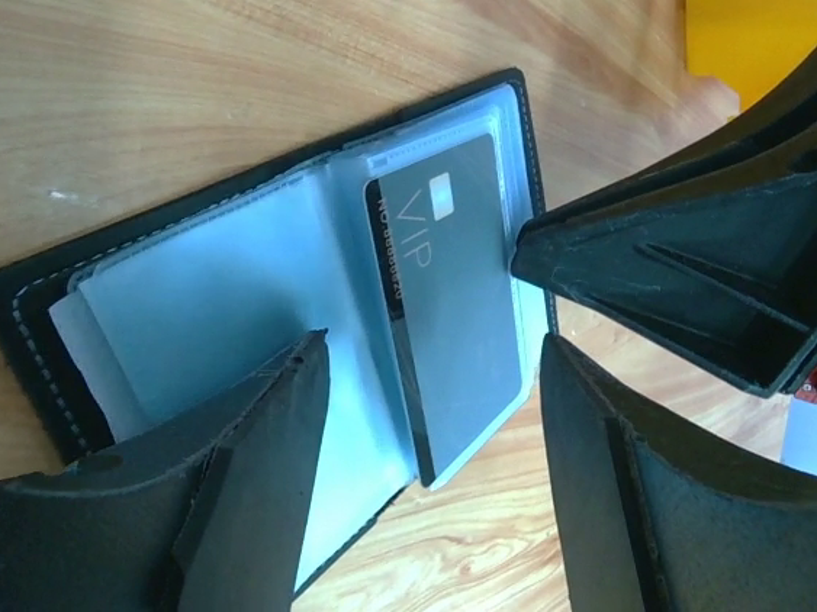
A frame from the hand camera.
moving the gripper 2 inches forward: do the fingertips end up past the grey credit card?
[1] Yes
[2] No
[1]
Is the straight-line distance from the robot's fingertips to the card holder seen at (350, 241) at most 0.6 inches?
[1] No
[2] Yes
[1]
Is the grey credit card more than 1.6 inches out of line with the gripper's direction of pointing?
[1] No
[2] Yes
[1]
